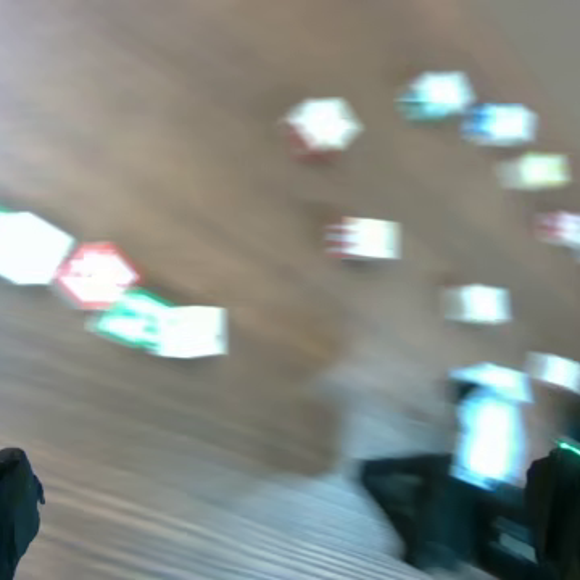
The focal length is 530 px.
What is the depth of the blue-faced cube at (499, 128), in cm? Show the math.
Physical size ≈ 4.0 cm
Edge pixels: (499, 103), (499, 145)
Size in the image = 145 - 103 = 42 px
Distance = focal length · physical size / size in the image = 530 · 4.0 / 42 = 50.5 cm
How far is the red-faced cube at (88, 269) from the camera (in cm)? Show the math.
Physical size ≈ 3.6 cm
Edge pixels: (73, 253), (118, 299)
Size in the image = √((118 - 73)² + (299 - 253)²) = 64 px
Distance = focal length · physical size / size in the image = 530 · 3.6 / 64 = 29.8 cm
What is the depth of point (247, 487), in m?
0.38
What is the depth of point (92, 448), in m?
0.32
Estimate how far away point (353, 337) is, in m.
0.43
